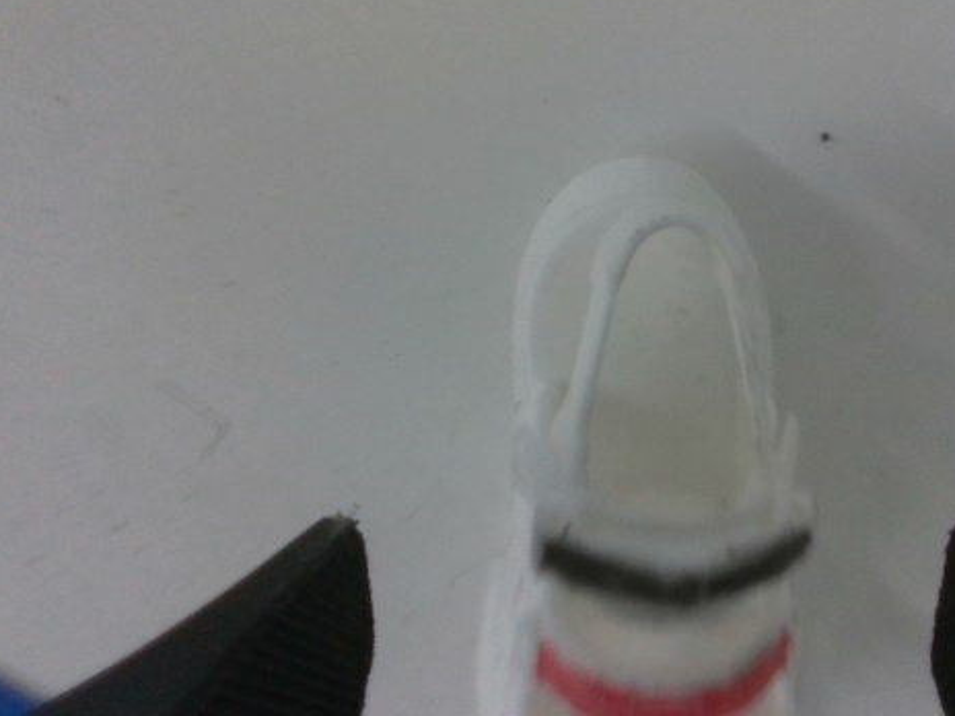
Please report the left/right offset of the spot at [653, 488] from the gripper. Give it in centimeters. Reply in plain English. I need to move sideways to line up with the spot at [653, 488], and the move is 0.4 cm to the right.
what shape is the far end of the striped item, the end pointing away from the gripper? rounded arch
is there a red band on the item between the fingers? Yes, there's a red band near the bottom of the frame.
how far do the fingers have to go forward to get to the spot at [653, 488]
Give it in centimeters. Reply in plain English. Looking down the gripper's axis, the fingertips are behind the spot at [653, 488] by 5.8 cm.
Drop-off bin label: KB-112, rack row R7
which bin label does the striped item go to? KB-112
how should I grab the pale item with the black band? Close gently on its long sides around the banded part, and keep off the thin rim at the far end.
